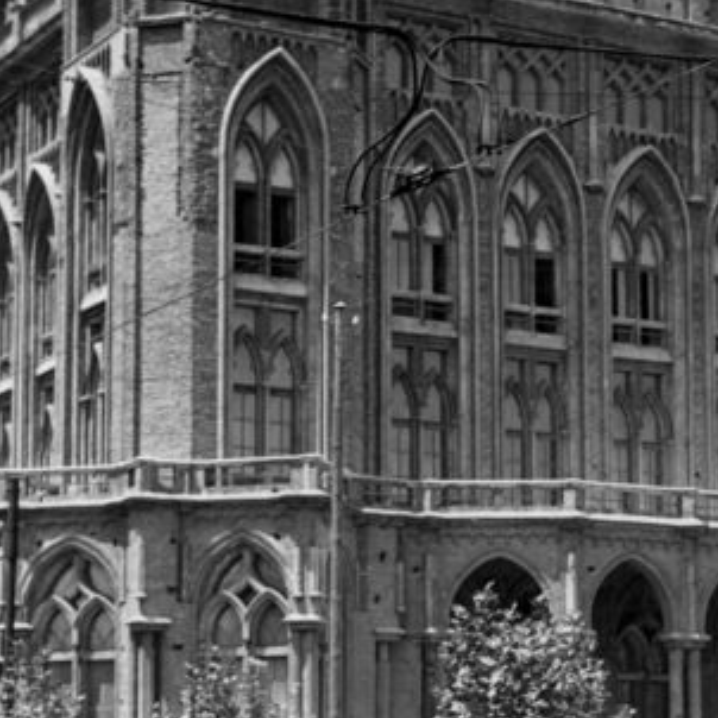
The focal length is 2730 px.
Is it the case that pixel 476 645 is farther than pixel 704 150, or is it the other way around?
pixel 704 150

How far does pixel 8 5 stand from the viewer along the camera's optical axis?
6896 centimetres

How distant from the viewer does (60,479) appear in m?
61.1

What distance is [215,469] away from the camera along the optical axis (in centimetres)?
5633

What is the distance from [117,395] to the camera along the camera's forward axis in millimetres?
58319

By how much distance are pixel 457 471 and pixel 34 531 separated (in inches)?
408

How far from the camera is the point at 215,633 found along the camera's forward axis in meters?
55.5

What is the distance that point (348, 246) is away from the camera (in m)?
59.8

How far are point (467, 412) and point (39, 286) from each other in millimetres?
10795

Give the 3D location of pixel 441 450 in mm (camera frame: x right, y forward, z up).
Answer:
(1872, 62345, -2087)

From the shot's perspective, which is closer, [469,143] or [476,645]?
[476,645]

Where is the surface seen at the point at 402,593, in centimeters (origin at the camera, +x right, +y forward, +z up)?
(92, 5728, -490)

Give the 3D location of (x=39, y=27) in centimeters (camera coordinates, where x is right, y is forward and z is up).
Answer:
(-763, 6486, 791)

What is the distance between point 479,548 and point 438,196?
9078 millimetres

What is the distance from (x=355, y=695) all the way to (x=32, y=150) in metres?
17.1

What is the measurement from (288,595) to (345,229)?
29.9 ft

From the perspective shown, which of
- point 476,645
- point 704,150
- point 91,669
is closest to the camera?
point 476,645

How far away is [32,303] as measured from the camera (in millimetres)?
64886

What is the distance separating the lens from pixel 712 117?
67195 millimetres

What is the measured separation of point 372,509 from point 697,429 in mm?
11624

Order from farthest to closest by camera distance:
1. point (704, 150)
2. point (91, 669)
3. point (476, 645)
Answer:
point (704, 150)
point (91, 669)
point (476, 645)

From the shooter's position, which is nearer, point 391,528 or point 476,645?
point 476,645

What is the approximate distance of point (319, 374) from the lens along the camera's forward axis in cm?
5933
